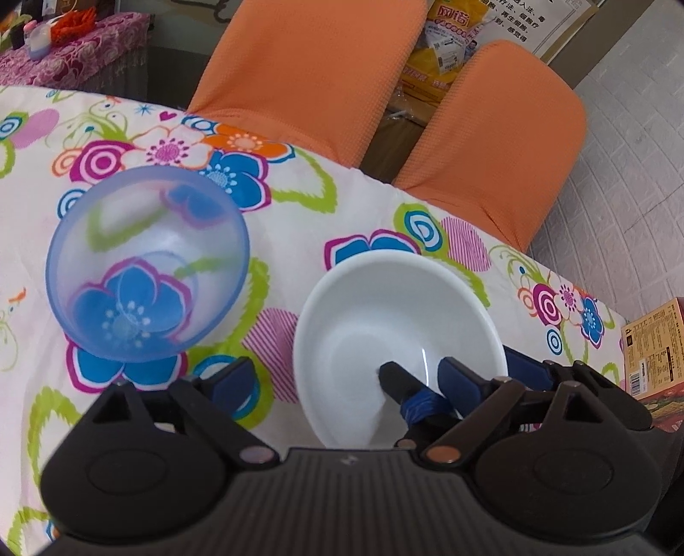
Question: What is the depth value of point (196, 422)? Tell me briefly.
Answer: Its depth is about 6.8 cm.

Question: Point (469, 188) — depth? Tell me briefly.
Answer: Depth: 66.6 cm.

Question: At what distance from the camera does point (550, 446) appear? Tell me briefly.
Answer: The depth is 5.4 cm.

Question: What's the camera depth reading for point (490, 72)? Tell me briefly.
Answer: Around 49.3 cm.

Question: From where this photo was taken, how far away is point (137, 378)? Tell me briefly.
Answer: 12.7 cm.

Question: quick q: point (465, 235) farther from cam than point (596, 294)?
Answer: Nope

